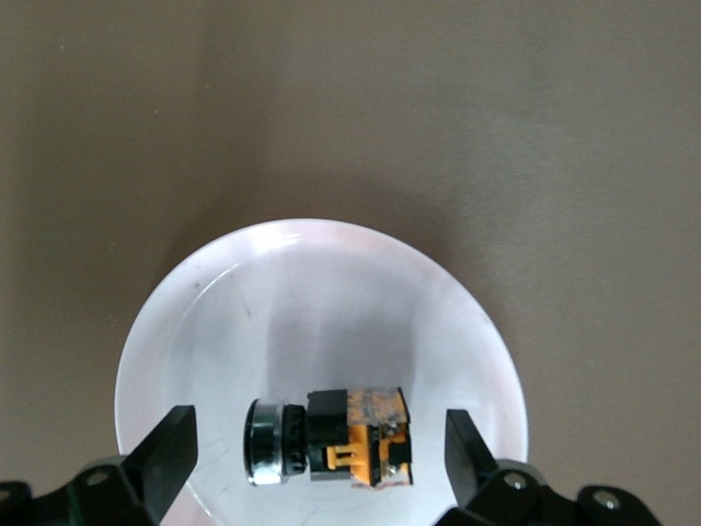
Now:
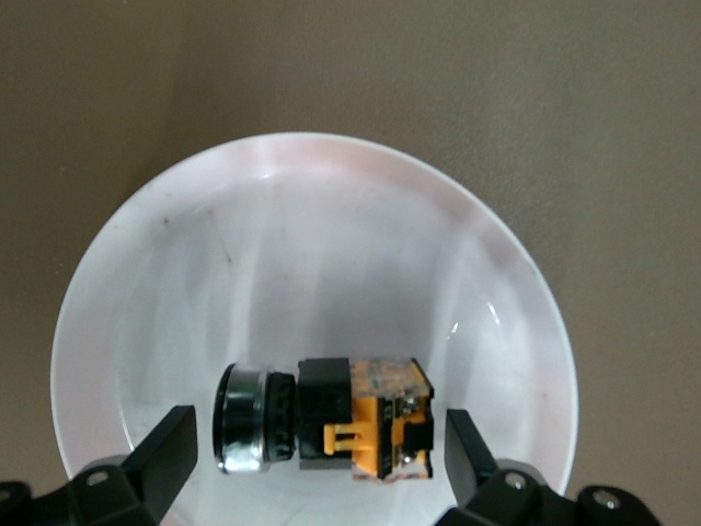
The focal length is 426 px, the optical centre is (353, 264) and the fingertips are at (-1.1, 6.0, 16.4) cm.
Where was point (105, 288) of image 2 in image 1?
[153, 340]
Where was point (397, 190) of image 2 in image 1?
[377, 257]
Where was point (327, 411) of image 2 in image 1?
[329, 436]
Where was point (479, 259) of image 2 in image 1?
[445, 309]
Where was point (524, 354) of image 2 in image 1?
[485, 382]
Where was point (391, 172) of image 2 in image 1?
[372, 245]
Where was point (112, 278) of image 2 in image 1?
[157, 333]
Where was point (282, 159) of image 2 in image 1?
[287, 236]
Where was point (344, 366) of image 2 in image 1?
[343, 398]
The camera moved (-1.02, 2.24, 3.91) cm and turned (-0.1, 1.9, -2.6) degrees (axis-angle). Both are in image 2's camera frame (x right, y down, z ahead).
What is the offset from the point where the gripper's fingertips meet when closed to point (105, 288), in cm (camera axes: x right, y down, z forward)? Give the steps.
Same point in image 1: (153, 340)
Lens distortion: small
With the camera's turn undone = (153, 340) rotated by (0.1, -1.9, 2.6) degrees = (132, 331)
Disparity in y = 331 - 288 = 43 px
Pixels from centre = 331 - 264 = 67 px
Depth = (focal length * move down - pixels from centre * move ahead) / disparity = (426 * 2.24 - 67 * 3.91) / 43 = (954.24 - 261.97) / 43 = 692.27 / 43 = 16.1 cm
Right of the camera = (x - centre x) * depth / focal length = (105 - 353) * 16.1 / 426 = -9.4 cm
Down from the camera = (y - centre y) * depth / focal length = (288 - 264) * 16.1 / 426 = 0.9 cm
Offset = (right, down, depth) - fingertips = (-9.4, 0.9, 16.1) - (-1.1, 6.0, 16.4) = (-8.3, -5.1, -0.3) cm
Would the fingertips close on that exact spot? no
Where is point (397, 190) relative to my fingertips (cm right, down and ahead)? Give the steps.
Same point in image 1: (377, 257)
Lens distortion: small
With the camera's turn undone = (377, 257) rotated by (0.1, -1.9, 2.6) degrees = (363, 257)
Disparity in y = 257 - 190 = 67 px
Pixels from centre = 257 - 264 = -7 px
Depth = (focal length * move down - pixels from centre * move ahead) / disparity = (426 * 2.24 - (-7) * 3.91) / 67 = (954.24 - (-27.37)) / 67 = 981.61 / 67 = 14.7 cm
Right of the camera = (x - centre x) * depth / focal length = (397 - 353) * 14.7 / 426 = 1.5 cm
Down from the camera = (y - centre y) * depth / focal length = (190 - 264) * 14.7 / 426 = -2.6 cm
Offset = (right, down, depth) - fingertips = (1.5, -2.6, 14.7) - (-1.1, 6.0, 16.4) = (2.6, -8.6, -1.7) cm
Would the fingertips close on that exact spot? no
